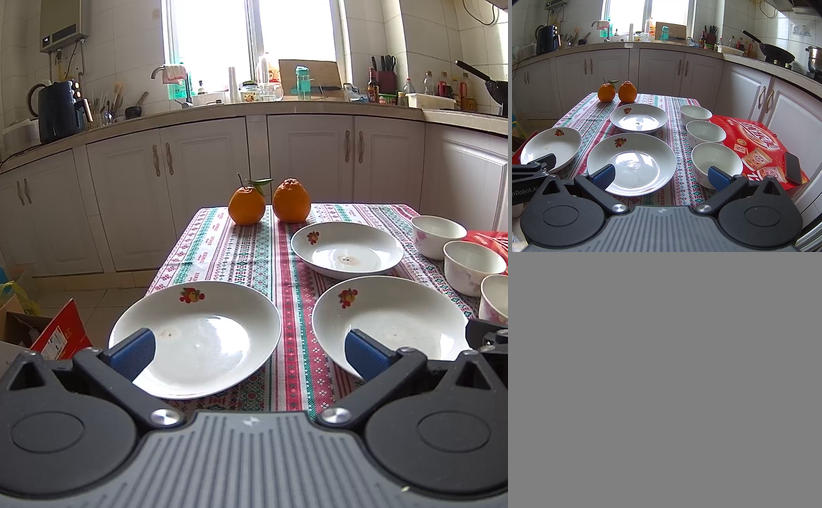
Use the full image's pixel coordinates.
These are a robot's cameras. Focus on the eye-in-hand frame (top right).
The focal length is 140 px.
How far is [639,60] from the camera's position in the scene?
110.2 cm

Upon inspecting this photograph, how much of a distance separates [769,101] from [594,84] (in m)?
1.367

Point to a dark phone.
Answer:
(793, 169)

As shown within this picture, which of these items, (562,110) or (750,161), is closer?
(750,161)

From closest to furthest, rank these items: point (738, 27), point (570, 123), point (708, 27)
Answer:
point (570, 123), point (738, 27), point (708, 27)

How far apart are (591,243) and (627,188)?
0.229m

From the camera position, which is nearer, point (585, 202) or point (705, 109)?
point (585, 202)

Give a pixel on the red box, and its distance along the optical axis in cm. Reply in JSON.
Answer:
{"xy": [758, 140], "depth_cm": 47.4}

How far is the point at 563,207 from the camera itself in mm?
48

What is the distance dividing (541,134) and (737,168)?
51.0 centimetres

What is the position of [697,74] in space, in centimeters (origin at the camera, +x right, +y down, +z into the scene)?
(31.4, -52.9, 119.4)

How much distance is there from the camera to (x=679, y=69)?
46.07 inches

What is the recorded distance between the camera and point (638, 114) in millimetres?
509

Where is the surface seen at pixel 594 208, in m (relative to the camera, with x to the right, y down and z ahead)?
(-0.030, 0.033, 0.053)

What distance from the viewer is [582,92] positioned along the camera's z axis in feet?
3.901

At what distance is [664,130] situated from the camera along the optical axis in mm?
448

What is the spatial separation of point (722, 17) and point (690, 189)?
171.1 centimetres

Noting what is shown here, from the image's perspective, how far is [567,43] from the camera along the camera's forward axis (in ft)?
3.558

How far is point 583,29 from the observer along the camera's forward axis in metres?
1.201
